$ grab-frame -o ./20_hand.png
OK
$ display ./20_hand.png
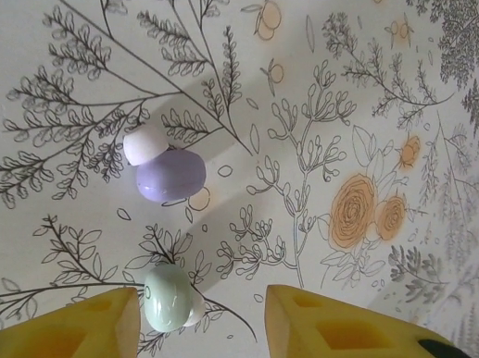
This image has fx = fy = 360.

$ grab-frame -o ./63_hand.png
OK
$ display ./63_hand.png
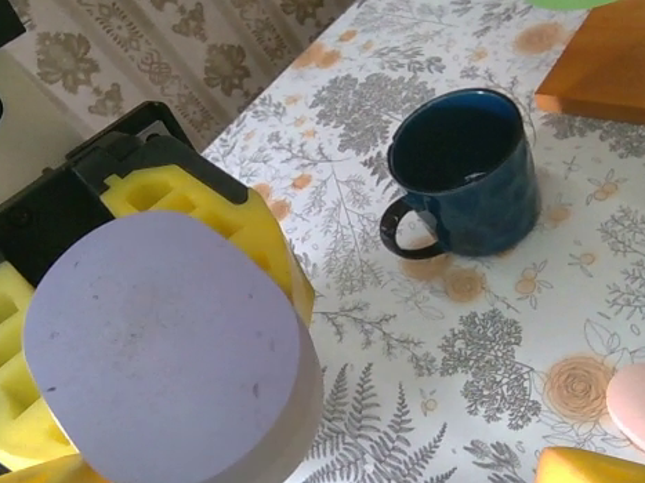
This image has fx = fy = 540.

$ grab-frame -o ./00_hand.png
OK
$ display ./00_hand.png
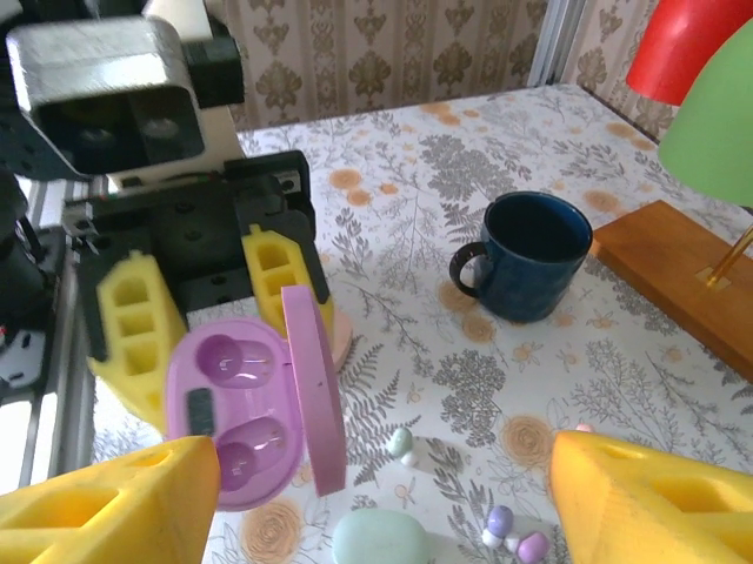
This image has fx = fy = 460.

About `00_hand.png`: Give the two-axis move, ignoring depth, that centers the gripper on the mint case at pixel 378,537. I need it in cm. left by 0.1 centimeters, down by 18.5 centimeters
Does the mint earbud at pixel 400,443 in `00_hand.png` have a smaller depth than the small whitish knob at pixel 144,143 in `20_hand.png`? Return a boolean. false
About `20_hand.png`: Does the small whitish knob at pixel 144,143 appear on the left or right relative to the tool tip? left
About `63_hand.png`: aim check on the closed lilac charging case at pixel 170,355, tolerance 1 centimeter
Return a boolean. false
